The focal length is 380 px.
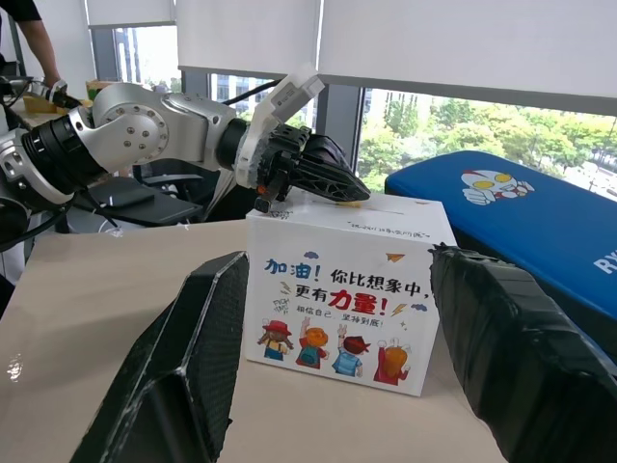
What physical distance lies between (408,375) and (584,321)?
5.96 inches

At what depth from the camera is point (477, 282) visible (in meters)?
0.078

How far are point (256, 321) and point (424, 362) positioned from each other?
144 mm

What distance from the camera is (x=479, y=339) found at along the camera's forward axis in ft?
0.243

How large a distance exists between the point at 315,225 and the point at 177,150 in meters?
0.143

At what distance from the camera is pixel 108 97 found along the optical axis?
0.303 m

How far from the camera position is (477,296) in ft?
0.251

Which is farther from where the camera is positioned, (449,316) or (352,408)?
(352,408)

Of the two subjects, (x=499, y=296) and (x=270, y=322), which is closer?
(x=499, y=296)

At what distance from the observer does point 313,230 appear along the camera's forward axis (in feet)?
0.961

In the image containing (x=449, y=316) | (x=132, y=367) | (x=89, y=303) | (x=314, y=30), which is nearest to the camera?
(x=132, y=367)

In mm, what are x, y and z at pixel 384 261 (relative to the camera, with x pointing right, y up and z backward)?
(61, -21, -283)

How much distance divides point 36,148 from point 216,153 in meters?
0.142

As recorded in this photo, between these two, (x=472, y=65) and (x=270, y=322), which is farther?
(x=472, y=65)

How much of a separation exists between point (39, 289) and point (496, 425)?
19.35 inches

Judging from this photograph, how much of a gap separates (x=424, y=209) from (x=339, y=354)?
0.473 feet

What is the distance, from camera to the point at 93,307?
0.408m

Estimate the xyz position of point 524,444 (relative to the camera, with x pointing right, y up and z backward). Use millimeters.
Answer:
(38, -36, -64)

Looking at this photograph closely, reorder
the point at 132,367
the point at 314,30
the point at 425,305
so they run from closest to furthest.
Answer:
the point at 132,367 < the point at 425,305 < the point at 314,30

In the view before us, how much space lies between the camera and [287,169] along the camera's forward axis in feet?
1.029

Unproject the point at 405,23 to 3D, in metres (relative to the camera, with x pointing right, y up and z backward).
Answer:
(0.230, 0.466, -0.833)

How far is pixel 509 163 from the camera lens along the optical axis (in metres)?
0.486

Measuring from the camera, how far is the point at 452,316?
8.8 cm
